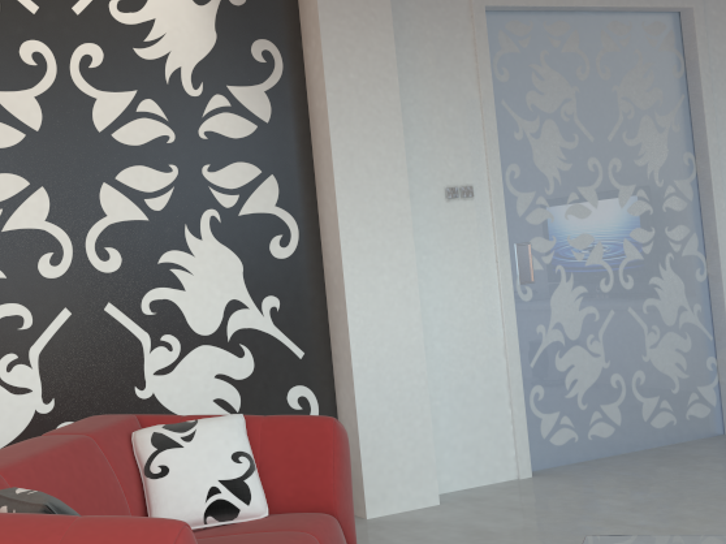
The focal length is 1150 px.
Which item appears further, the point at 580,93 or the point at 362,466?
the point at 580,93

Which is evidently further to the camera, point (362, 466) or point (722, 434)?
point (722, 434)

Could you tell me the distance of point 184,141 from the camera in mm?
5284

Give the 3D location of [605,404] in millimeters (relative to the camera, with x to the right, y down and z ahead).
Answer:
(1325, 722, 6503)

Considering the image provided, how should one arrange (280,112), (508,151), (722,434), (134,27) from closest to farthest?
(134,27), (280,112), (508,151), (722,434)

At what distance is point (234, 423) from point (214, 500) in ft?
1.01

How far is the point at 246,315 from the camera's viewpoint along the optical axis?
5406 millimetres

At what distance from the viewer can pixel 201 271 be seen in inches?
209

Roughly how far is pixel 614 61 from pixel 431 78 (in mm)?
1290

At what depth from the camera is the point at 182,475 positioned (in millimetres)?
3809

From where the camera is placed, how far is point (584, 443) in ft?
21.1

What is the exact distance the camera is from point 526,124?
6318 millimetres

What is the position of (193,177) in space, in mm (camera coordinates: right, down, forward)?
(-788, -437, 5299)

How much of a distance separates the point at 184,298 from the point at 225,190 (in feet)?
1.79

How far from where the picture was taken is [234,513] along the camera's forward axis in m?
3.80

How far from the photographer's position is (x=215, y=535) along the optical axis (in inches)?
145

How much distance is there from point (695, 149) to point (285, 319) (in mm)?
2837

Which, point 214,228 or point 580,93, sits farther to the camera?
point 580,93

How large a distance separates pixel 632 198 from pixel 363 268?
195 centimetres

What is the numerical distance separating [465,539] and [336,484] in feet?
3.93

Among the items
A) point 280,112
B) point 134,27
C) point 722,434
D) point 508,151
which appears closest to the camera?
point 134,27

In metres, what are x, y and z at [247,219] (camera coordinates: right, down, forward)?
(-0.54, -0.25, 5.42)

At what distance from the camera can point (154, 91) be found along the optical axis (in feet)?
17.1
